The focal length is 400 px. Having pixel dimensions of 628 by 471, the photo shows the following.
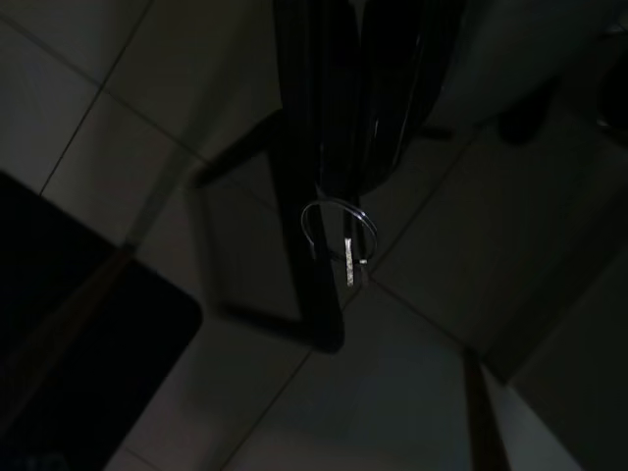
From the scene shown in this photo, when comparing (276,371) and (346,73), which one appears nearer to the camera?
(346,73)

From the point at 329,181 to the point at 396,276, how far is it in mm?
604

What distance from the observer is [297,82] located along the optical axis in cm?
7.3

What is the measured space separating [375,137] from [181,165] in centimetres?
67.5

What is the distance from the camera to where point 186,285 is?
737 millimetres

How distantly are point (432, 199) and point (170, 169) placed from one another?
17.94 inches

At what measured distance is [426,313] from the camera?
68.6 cm

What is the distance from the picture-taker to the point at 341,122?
7.6 cm

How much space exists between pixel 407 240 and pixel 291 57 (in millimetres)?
619

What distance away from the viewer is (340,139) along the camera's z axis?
8.0cm

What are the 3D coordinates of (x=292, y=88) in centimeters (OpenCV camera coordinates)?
(-0.4, -2.7, 7.5)

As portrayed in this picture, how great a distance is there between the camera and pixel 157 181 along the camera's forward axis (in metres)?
0.706

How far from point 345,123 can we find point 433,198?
2.011ft

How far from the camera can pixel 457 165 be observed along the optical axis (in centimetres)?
64.8

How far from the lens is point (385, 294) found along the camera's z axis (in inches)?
26.88

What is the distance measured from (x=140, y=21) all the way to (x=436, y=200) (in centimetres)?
58.2

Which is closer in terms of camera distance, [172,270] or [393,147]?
[393,147]

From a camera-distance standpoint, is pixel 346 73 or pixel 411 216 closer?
pixel 346 73

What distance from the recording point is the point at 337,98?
72 mm

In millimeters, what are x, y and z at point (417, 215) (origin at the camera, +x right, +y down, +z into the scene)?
(172, -26, 662)

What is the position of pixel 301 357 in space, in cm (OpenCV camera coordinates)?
(-2.2, 23.0, 72.3)
